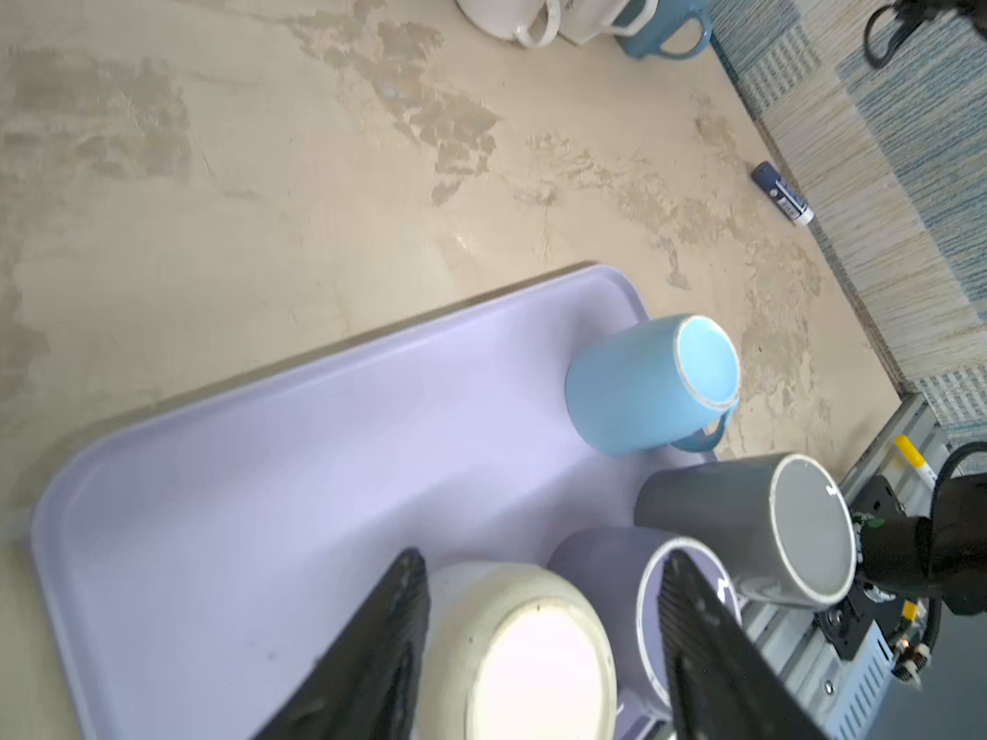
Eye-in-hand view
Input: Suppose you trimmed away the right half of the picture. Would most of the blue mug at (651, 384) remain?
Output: No.
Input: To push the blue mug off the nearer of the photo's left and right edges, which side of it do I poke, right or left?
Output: Left.
